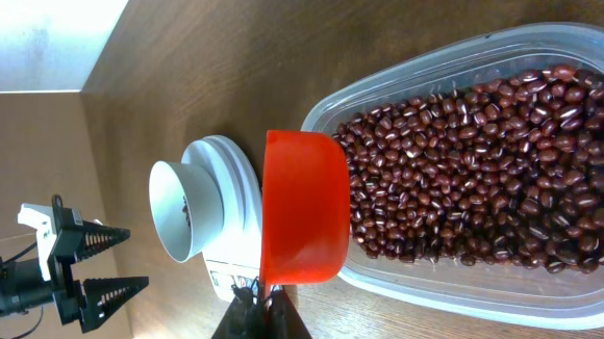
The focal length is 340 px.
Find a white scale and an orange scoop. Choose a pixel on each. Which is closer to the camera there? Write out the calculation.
White scale: at (232, 255), depth ≈ 41.9 cm
Orange scoop: at (306, 176), depth ≈ 10.5 cm
Comparison: 10.5 < 41.9
Closer: orange scoop
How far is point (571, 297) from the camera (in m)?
0.127
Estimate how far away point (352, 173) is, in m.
0.213
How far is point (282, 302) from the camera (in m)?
0.083
